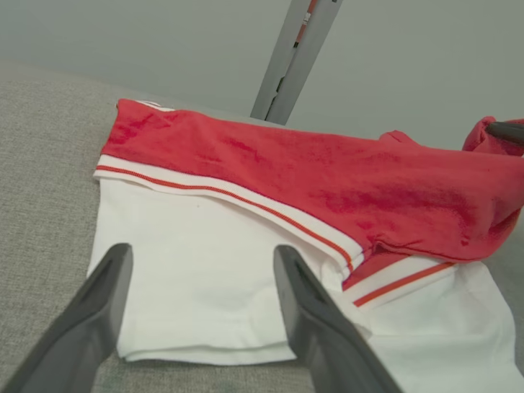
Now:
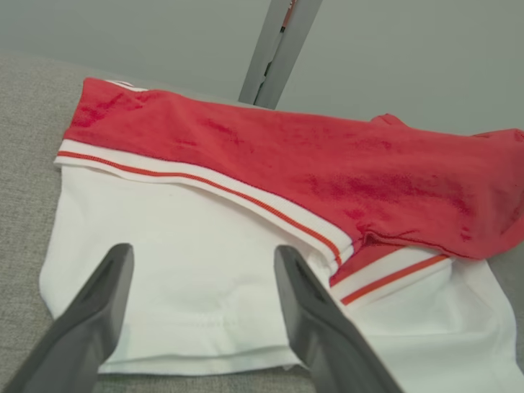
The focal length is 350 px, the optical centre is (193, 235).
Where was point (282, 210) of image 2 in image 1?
[299, 221]
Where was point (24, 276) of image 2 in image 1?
[73, 275]
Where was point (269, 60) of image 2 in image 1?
[281, 76]
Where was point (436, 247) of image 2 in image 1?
[439, 256]
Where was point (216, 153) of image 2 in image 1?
[238, 169]
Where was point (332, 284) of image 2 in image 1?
[344, 288]
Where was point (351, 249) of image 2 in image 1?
[362, 257]
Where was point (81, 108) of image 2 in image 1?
[117, 127]
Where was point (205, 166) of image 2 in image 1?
[228, 181]
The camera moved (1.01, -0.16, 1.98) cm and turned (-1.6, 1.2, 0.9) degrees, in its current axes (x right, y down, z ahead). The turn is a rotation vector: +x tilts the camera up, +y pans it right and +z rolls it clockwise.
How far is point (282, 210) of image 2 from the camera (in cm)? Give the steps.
Same point in image 1: (299, 221)
Lens distortion: small
With the camera's turn undone = (299, 221) rotated by (1.6, -1.2, -0.9) degrees = (291, 210)
Disparity in x = 291 - 282 = 9 px, too small to triangulate
Depth by eye ≈ 17.0 cm
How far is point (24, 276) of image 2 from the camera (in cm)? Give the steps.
Same point in image 1: (73, 275)
Lens distortion: small
With the camera's turn undone = (73, 275) rotated by (1.6, -1.2, -0.9) degrees = (66, 267)
Disparity in x = 66 - 24 = 42 px
Pixels from centre = 66 - 193 = -127 px
Depth = (focal length × move right - pixels from centre × move ahead) / disparity = (350 × 1.01 - (-127) × 1.98) / 42 = (353.5 - (-251.46)) / 42 = 604.96 / 42 = 14.4 cm
